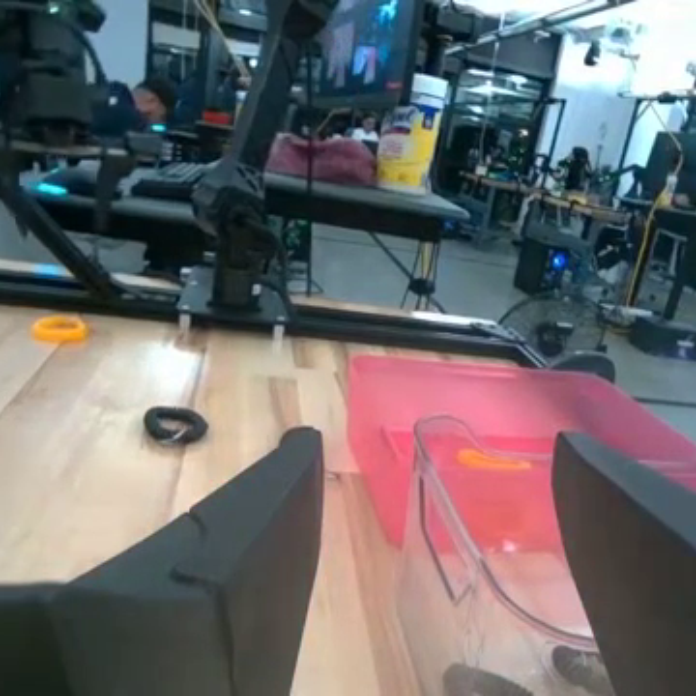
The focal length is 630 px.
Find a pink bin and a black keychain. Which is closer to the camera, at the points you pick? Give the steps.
Pink bin: at (517, 405), depth ≈ 59.0 cm
Black keychain: at (169, 435), depth ≈ 47.6 cm
Comparison: 47.6 < 59.0
Answer: black keychain
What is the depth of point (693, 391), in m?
3.607
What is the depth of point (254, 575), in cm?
6.5
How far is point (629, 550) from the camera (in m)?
0.080
